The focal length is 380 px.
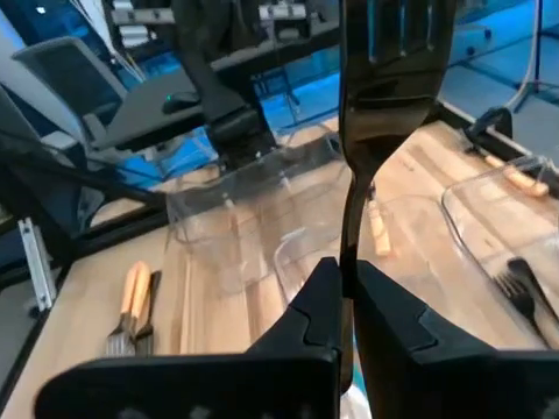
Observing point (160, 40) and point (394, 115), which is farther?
point (160, 40)

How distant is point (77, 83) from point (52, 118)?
117.5cm

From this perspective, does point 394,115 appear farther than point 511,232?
No

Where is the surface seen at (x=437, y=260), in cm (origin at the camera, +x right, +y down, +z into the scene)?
(18.7, 6.0, 43.0)

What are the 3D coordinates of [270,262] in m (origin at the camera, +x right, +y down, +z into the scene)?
(-0.010, 0.074, 0.530)

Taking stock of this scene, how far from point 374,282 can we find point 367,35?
54 millimetres

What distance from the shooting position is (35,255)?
0.67 metres

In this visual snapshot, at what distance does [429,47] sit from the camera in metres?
0.08

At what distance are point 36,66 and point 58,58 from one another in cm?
16.0

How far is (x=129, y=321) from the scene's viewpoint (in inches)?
20.47

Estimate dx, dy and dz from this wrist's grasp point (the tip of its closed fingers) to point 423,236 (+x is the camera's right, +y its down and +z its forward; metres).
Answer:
(0.162, 0.016, 0.359)

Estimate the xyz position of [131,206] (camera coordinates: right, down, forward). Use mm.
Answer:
(-302, -6, 810)

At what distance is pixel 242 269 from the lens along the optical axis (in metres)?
0.54

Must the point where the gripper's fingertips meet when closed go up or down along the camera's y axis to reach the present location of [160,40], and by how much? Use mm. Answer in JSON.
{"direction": "up", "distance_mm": 175}

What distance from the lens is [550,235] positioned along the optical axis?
0.40 meters

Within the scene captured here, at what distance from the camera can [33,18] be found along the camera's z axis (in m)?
3.15

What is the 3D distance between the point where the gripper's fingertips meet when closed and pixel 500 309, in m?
0.33

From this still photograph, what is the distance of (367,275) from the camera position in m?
0.09

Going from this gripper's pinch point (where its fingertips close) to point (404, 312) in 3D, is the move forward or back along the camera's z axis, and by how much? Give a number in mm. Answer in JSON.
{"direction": "back", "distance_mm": 37}

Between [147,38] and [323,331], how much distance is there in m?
0.36

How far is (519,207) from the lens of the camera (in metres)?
0.45

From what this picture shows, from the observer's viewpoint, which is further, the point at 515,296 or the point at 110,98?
the point at 110,98

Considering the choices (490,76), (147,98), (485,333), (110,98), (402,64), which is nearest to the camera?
(402,64)

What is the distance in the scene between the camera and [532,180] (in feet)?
1.51

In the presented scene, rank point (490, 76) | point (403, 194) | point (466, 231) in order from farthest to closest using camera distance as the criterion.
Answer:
point (490, 76) → point (403, 194) → point (466, 231)

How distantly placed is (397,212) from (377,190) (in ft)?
0.23

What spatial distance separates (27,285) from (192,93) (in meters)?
0.61
